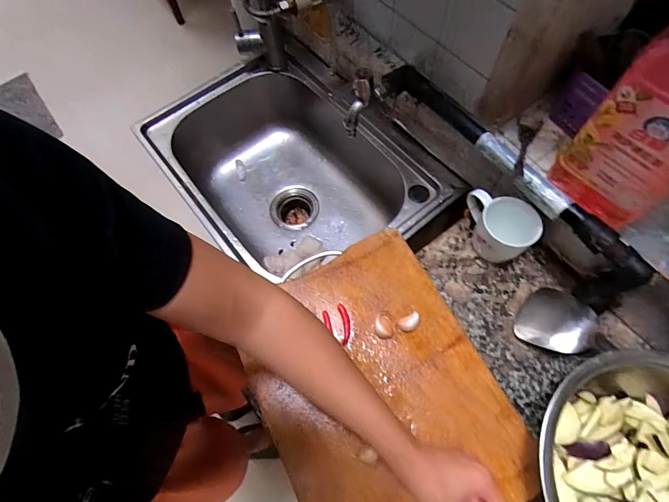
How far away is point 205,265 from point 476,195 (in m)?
0.424

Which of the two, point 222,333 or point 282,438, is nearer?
point 222,333

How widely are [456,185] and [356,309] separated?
28.0cm

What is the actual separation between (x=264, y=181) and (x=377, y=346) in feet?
1.721

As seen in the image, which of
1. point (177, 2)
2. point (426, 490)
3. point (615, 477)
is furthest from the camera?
point (177, 2)

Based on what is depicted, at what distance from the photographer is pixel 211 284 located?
30.4 cm

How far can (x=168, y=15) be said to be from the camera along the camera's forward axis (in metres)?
1.806

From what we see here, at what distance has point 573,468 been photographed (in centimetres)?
45.2

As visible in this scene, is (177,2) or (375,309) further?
(177,2)

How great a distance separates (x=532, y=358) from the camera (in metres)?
0.535

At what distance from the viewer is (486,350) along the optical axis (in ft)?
1.779

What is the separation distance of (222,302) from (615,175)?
438 mm

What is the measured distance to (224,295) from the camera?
0.314 m

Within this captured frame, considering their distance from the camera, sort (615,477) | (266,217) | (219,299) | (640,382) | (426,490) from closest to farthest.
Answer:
1. (219,299)
2. (426,490)
3. (615,477)
4. (640,382)
5. (266,217)

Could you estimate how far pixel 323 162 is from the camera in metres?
0.874

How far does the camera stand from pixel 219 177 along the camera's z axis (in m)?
0.889

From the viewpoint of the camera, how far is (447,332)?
0.536 meters

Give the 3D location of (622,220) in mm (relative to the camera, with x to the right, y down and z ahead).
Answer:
(344, -36, 456)

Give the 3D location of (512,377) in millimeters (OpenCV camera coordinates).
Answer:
(246, 174, 527)

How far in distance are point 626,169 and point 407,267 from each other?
285mm

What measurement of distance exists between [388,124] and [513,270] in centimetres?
33.9

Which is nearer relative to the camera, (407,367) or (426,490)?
(426,490)

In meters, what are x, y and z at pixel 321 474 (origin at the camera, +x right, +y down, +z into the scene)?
(-0.016, 0.279, 0.476)
